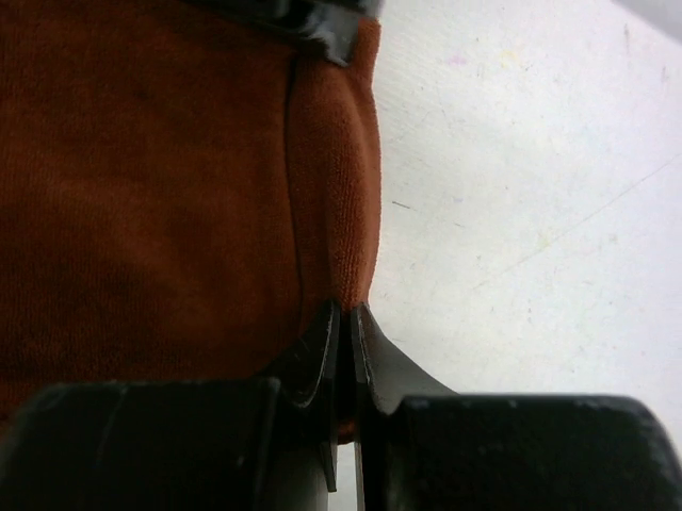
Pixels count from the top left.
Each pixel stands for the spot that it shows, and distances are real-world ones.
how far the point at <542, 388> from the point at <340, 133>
7.1 inches.
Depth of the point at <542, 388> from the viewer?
9.2 inches.
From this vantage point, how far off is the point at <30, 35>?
5.5 inches.
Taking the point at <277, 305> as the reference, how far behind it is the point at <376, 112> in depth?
1.1 inches.
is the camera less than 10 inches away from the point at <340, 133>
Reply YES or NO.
YES.
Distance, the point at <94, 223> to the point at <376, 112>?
5.0 inches.
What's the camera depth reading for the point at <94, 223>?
5.9 inches.
